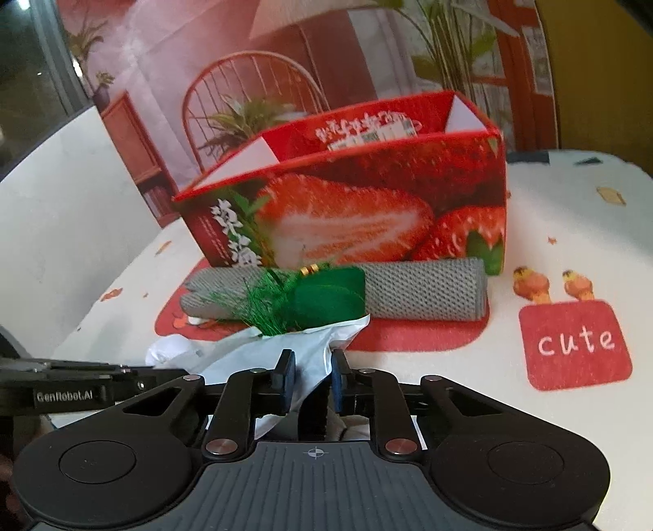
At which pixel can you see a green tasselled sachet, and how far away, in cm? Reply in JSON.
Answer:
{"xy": [327, 298], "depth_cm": 21.0}

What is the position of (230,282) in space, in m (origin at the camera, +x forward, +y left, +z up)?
(0.300, 0.083, 0.003)

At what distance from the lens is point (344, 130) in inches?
15.61

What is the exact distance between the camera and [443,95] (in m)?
0.317

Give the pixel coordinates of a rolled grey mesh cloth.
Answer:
(425, 290)

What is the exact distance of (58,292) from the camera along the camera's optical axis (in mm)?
969

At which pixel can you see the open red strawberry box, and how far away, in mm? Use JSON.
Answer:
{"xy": [359, 213], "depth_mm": 236}

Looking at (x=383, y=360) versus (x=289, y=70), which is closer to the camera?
(x=383, y=360)

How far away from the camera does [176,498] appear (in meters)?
0.039

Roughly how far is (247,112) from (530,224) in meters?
0.655

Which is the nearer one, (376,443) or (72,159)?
(376,443)

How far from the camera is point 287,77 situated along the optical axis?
22.06 inches

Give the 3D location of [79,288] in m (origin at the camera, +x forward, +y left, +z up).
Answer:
(1.035, 1.006, -0.014)

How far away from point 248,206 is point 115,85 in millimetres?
865

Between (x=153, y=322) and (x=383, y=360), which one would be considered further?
(x=153, y=322)

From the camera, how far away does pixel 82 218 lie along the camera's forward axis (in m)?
0.960

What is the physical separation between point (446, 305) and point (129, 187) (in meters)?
1.266

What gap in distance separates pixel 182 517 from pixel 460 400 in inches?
2.90

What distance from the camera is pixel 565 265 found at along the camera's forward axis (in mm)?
209

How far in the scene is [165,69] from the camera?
59.1 centimetres
